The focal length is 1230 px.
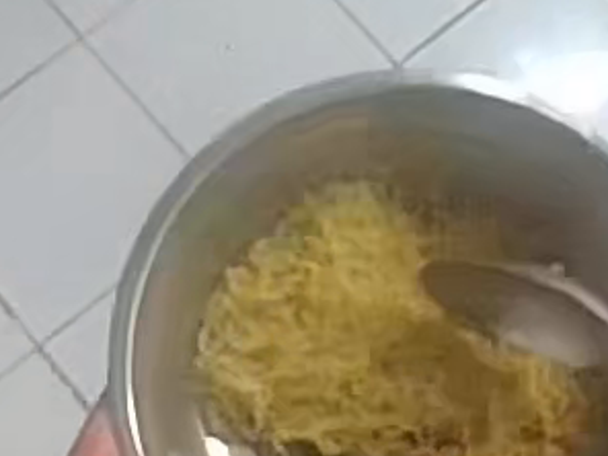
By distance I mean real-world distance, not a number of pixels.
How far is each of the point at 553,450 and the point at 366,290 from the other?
0.110 m

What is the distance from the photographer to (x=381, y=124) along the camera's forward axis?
0.572 m

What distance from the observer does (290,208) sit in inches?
22.46

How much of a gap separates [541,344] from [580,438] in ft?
0.154

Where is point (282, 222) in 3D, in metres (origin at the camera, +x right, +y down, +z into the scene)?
(-0.010, -0.002, 0.571)

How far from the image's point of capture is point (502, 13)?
5.576 feet

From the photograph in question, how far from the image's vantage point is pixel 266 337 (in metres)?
0.546

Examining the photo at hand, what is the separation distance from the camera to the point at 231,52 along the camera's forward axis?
1653 mm

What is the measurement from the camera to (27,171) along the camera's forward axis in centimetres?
152.0

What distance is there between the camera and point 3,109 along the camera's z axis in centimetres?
154.7

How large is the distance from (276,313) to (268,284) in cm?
1.4

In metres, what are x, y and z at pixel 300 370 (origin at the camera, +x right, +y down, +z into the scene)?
(-0.002, 0.064, 0.547)

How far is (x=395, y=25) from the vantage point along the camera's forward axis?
1698mm

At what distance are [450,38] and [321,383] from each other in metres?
1.219

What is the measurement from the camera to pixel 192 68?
1.654 m

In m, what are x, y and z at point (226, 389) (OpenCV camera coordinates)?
(-0.034, 0.071, 0.541)

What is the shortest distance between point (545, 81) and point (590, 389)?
121.4 cm

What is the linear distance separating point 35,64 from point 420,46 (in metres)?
0.513
